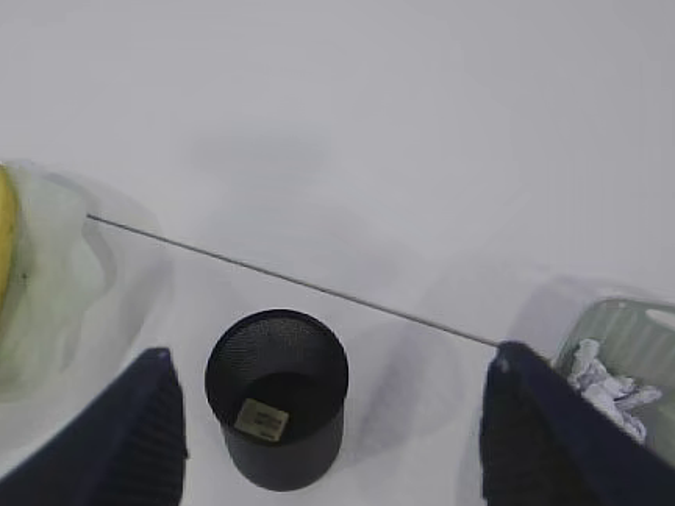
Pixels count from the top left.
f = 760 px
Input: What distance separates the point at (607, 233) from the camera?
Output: Approx. 0.619 m
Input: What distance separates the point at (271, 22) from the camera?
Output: Approx. 0.739 m
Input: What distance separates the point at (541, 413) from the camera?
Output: Approx. 0.094 m
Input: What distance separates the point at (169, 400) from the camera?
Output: Approx. 0.110 m
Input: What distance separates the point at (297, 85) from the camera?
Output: Approx. 0.699 m
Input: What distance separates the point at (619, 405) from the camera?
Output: Approx. 0.501 m
